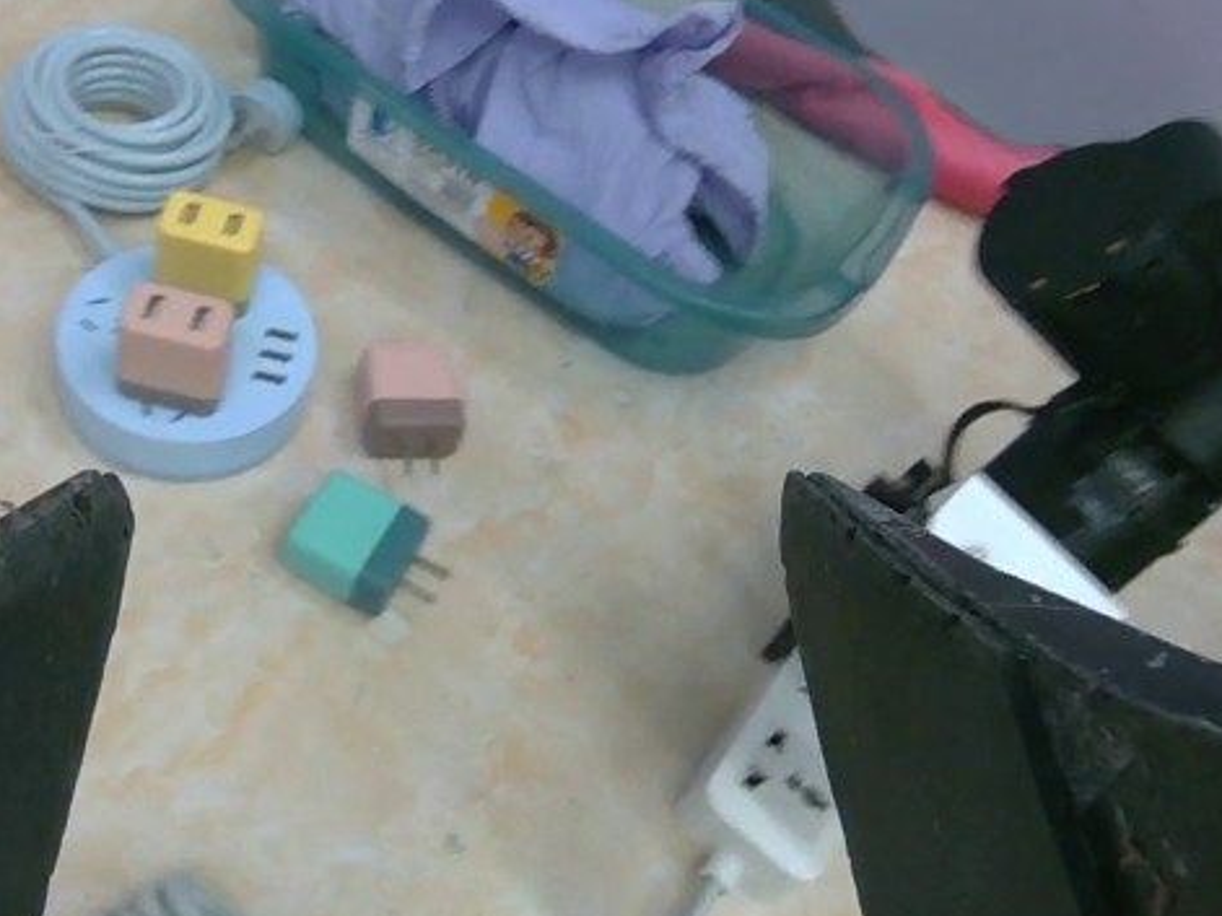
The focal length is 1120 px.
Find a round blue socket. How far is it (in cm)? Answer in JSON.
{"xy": [112, 419], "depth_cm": 44.0}
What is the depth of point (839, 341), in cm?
60.5
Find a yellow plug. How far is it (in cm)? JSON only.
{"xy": [211, 242], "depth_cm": 44.8}
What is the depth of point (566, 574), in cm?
47.7
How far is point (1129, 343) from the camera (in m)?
0.317
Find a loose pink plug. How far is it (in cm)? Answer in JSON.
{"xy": [408, 398], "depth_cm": 48.1}
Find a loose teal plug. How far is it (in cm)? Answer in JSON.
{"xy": [354, 541], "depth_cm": 43.4}
